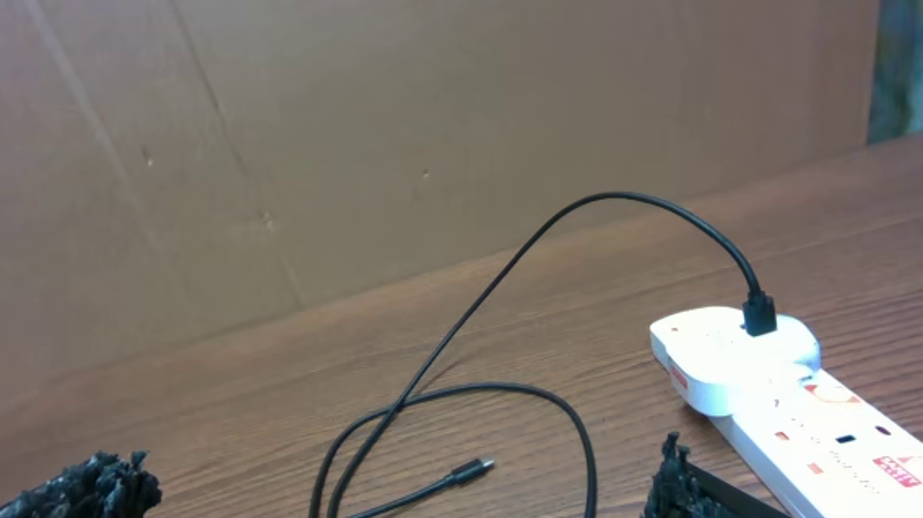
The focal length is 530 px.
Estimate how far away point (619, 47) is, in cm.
54.3
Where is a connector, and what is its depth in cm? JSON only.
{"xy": [758, 307], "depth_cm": 27.6}
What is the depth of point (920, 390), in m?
0.290
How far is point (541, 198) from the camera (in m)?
0.611
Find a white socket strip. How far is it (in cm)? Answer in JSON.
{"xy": [827, 452], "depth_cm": 24.7}
